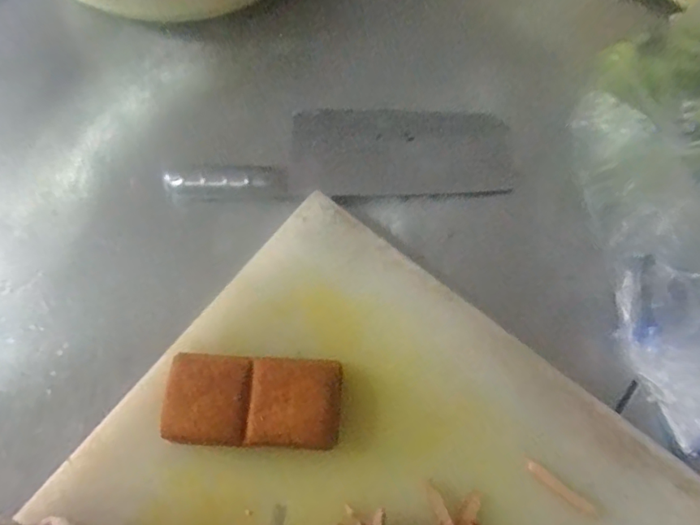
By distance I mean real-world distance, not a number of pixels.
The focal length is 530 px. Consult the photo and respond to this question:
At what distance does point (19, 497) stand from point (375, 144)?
0.410 meters

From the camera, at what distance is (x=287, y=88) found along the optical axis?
0.526 m

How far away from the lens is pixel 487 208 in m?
0.482

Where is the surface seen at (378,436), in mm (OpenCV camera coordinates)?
(22, 133, 404)

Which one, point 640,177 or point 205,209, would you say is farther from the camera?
point 205,209

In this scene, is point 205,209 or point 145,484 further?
point 205,209

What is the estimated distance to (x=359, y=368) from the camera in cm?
42.1

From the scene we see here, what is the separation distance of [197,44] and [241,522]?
451 millimetres

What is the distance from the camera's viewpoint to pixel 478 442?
0.397 metres

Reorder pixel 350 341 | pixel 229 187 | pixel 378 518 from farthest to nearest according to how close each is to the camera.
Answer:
pixel 229 187, pixel 350 341, pixel 378 518

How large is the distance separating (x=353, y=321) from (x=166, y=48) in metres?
0.345

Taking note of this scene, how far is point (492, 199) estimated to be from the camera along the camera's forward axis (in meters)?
0.484

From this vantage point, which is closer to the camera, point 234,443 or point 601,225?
point 234,443

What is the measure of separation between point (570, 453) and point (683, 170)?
231 millimetres

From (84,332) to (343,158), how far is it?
27.4cm

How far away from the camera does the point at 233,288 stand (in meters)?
0.437

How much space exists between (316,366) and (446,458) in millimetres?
119

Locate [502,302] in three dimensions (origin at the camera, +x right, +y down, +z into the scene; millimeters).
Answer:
(143, 38, 500)

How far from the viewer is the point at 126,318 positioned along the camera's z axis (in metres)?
0.460

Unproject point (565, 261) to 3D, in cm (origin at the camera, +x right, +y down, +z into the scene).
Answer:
(19.8, -0.1, 48.8)

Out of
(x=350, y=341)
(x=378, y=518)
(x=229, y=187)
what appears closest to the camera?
(x=378, y=518)

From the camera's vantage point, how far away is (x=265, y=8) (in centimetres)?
54.4

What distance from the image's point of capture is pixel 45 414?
42.5 cm
